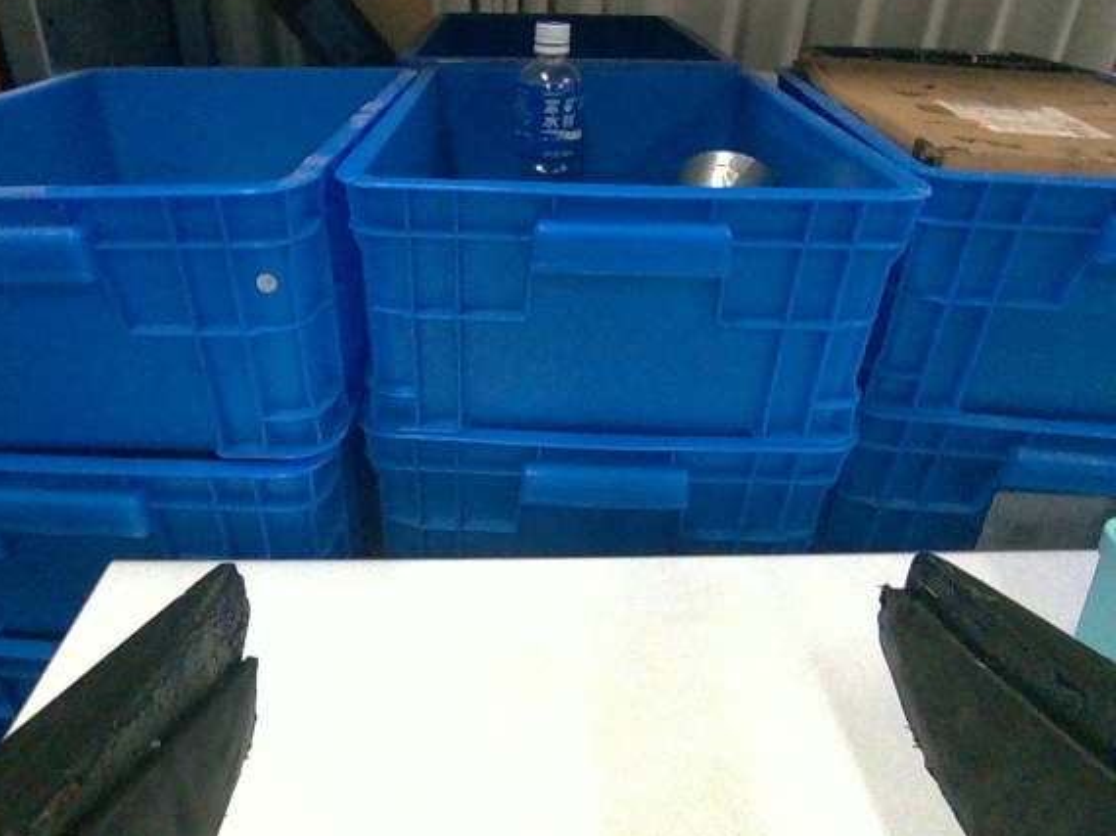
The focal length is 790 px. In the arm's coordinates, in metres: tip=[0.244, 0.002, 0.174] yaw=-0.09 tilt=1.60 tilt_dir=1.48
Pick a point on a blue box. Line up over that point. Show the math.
Blue box: at (112, 257)
Where the gripper would land: below the image
Gap right in the image ≈ -0.206 m
Gap up in the image ≈ 0.313 m
Image right, in the arm's axes = (cos(yaw), sin(yaw)) = (cos(-0.09), sin(-0.09)) = (0.996, -0.090)
Image up, in the arm's axes = (-sin(yaw), cos(yaw)) = (0.090, 0.996)
Move = gap right × image right + gap up × image up = -0.206 × (0.996, -0.090) + 0.313 × (0.090, 0.996) = (-0.177, 0.330) m
New position = tip + move = (0.244, 0.002) + (-0.177, 0.330) = (0.067, 0.332) m
Distance to move = √((-0.177)² + 0.330²) = 0.374 m
Lined up before the move (within 0.02 m)? 0.374 ≥ 0.02, so no
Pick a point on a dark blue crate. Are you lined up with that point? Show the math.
Dark blue crate: at (631, 302)
Where the gripper would land: below the image
Gap right in the image ≈ 0.066 m
Gap up in the image ≈ 0.339 m
Image right, in the arm's axes = (cos(yaw), sin(yaw)) = (cos(-0.09), sin(-0.09)) = (0.996, -0.090)
Image up, in the arm's axes = (-sin(yaw), cos(yaw)) = (0.090, 0.996)
Move = gap right × image right + gap up × image up = 0.066 × (0.996, -0.090) + 0.339 × (0.090, 0.996) = (0.096, 0.332) m
New position = tip + move = (0.244, 0.002) + (0.096, 0.332) = (0.340, 0.334) m
Distance to move = √(0.096² + 0.332²) = 0.346 m
Lined up (within 0.02 m)? 0.346 ≥ 0.02, so no
